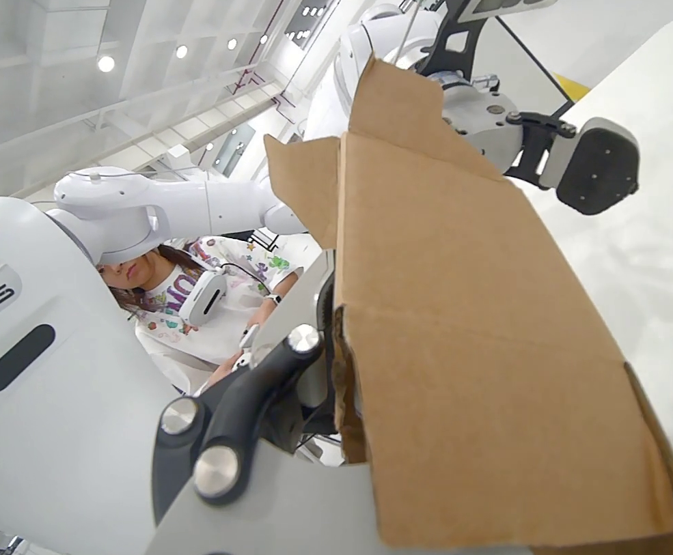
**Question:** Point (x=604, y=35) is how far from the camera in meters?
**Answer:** 1.34 metres.

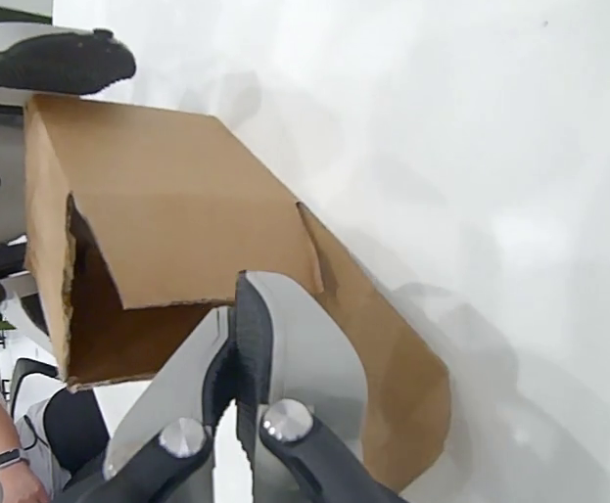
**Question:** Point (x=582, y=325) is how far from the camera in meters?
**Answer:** 0.10 metres.

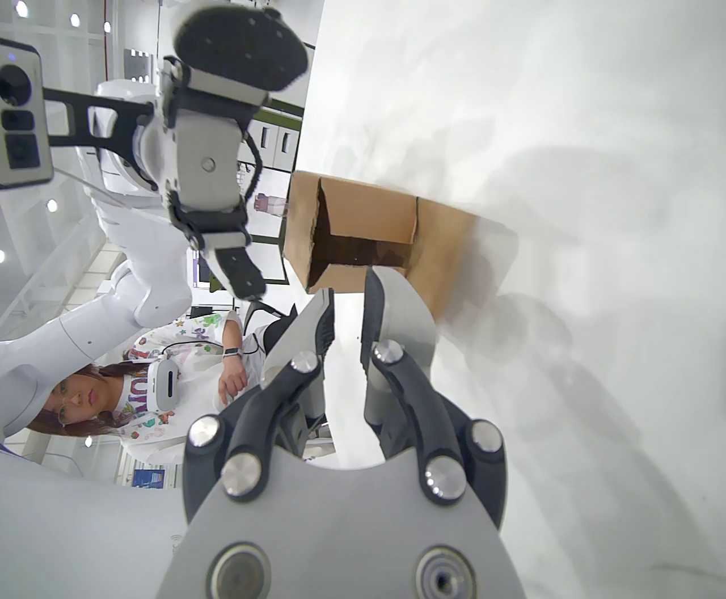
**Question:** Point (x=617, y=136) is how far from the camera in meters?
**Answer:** 0.10 metres.

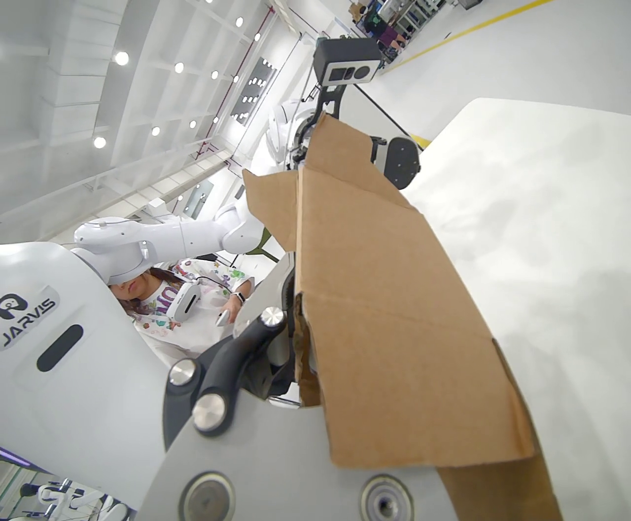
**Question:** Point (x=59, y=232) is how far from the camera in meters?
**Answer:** 4.32 metres.

